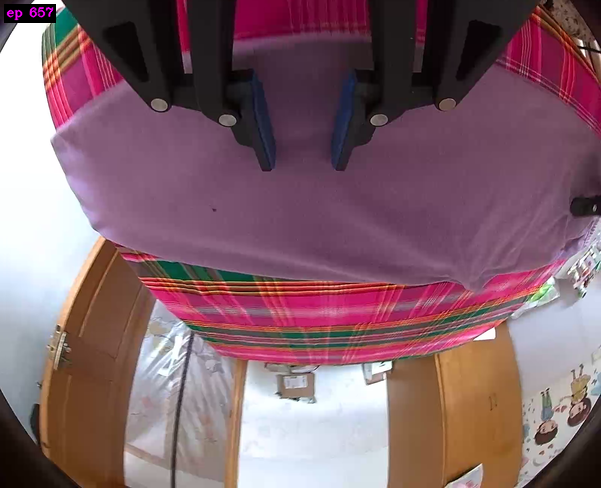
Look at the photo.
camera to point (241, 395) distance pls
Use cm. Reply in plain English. In camera coordinates, point (241, 395) has a depth of 105.2 cm.
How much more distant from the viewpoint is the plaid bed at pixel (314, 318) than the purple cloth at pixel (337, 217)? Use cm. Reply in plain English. Relative to the purple cloth at pixel (337, 217), the plaid bed at pixel (314, 318) is further back by 15.5 cm.
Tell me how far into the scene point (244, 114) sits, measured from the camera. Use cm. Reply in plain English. The estimated depth of point (244, 114) from the camera is 7.7 cm.
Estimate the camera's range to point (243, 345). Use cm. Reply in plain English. In camera coordinates, point (243, 345) has a depth of 43.1 cm.
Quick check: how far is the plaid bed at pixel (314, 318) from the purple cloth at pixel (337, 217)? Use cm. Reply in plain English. As the crow flies, the plaid bed at pixel (314, 318) to the purple cloth at pixel (337, 217) is 20.7 cm.
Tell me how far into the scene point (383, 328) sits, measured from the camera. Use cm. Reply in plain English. Point (383, 328) is at a depth of 34.0 cm.
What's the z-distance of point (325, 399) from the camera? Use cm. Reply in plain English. Point (325, 399) lies at roughly 112.1 cm from the camera.
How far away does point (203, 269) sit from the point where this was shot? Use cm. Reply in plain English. The distance from the camera to point (203, 269) is 22.8 cm.
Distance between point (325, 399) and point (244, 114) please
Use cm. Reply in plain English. distance from point (325, 399) to point (244, 114) is roughly 153.9 cm
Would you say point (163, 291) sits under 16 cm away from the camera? no
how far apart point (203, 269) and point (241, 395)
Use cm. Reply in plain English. The Euclidean distance from point (203, 269) to point (241, 395) measures 128.5 cm.
